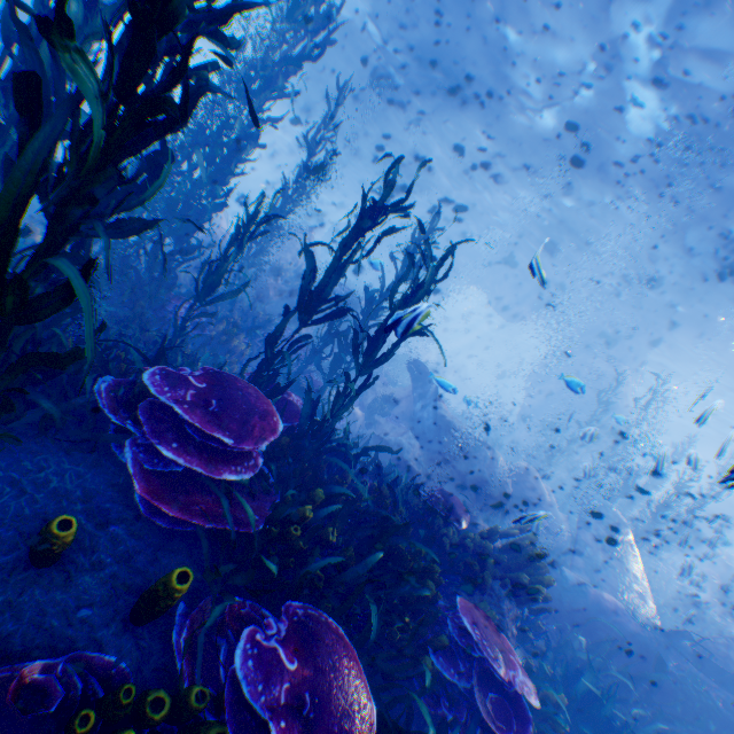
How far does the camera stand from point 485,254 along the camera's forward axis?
97.3 feet

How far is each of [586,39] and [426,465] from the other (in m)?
12.8

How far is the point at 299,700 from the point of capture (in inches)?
88.7

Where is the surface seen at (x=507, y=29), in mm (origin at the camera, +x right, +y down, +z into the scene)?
(4337, -10425, 11328)

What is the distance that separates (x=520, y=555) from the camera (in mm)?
6082

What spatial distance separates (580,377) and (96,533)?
30333 mm

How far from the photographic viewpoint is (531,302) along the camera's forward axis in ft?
96.7

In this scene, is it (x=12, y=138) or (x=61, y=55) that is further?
(x=12, y=138)

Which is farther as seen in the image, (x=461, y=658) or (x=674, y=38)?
(x=674, y=38)

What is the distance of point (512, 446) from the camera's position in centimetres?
2712

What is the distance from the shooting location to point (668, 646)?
7.56m

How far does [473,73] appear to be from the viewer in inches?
548

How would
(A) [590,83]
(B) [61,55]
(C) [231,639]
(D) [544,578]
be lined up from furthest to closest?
1. (A) [590,83]
2. (D) [544,578]
3. (C) [231,639]
4. (B) [61,55]

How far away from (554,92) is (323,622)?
16.1m

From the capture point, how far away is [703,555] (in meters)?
10.7

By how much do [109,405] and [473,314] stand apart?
70001mm

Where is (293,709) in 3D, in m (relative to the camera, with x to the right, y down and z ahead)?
(-0.44, 2.06, 2.21)

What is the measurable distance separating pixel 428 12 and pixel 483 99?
364 cm

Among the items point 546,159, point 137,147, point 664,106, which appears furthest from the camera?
point 546,159

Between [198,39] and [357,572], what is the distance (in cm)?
382

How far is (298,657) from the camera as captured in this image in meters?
2.39

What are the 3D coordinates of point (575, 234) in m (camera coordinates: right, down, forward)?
(11.11, -7.07, 19.59)

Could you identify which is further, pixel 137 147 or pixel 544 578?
pixel 544 578
